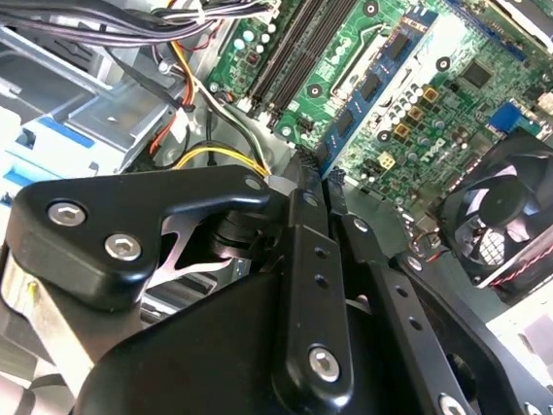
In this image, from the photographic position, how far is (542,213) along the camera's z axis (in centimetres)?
23.4

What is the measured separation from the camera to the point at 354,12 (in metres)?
0.289

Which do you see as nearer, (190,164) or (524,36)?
(524,36)

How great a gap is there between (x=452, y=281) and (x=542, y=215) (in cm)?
9.0

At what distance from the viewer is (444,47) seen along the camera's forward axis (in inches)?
11.77

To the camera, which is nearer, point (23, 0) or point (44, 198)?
point (44, 198)

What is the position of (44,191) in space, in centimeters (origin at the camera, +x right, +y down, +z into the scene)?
(-4.6, -0.3, 7.6)

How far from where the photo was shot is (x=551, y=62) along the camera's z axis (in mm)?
243

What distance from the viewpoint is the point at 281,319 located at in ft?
0.239

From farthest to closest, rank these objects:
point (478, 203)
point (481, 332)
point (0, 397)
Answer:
point (0, 397) > point (478, 203) > point (481, 332)

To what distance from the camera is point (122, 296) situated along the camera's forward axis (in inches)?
2.79

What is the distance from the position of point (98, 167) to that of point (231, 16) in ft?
0.411

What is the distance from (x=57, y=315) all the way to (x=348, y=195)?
0.316 metres

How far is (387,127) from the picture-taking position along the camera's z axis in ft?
1.105

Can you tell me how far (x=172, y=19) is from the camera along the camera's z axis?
23.6cm

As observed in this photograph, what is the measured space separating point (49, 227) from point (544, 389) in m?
0.108

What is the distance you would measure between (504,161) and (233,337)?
0.923ft

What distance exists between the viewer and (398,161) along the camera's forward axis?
0.348 metres

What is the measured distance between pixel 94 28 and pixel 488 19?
25.6cm

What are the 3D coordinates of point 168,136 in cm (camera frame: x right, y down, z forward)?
(-9.9, -6.5, 35.5)

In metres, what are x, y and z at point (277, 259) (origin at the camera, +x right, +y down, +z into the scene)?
(0.000, 0.013, 0.097)

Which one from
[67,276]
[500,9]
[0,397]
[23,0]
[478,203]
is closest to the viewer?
[67,276]

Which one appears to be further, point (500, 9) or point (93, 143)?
point (500, 9)
